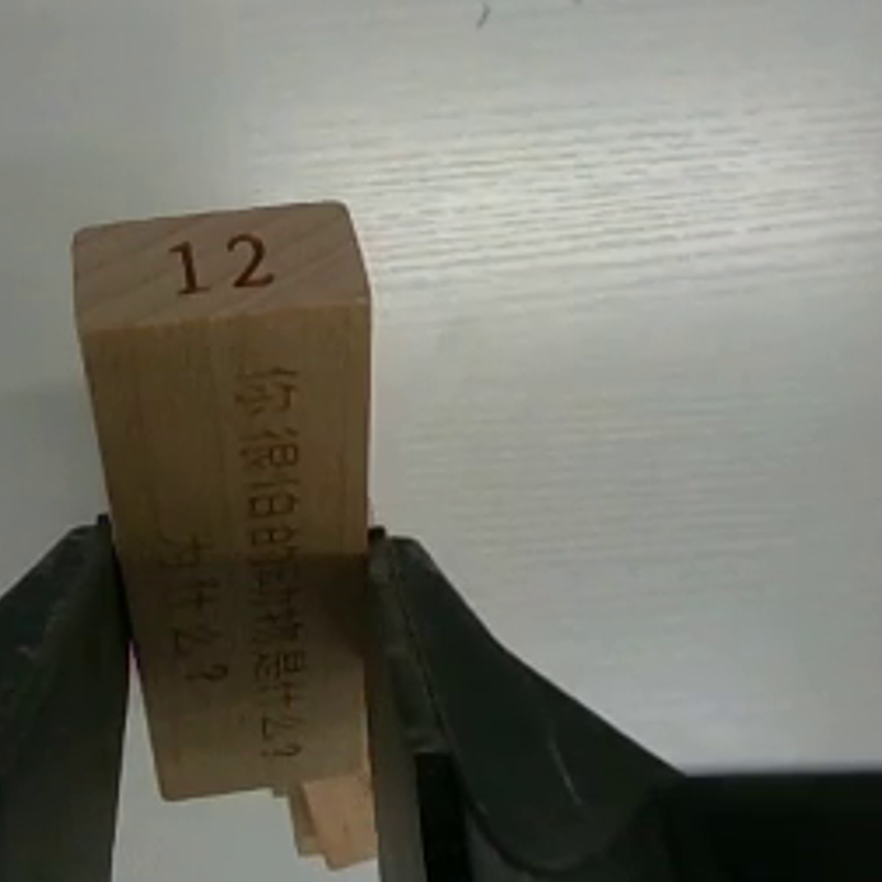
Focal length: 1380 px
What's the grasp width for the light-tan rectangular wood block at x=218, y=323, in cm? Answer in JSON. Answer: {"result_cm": 2.4}
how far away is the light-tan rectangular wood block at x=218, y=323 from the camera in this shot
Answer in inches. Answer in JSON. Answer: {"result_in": 4.6}
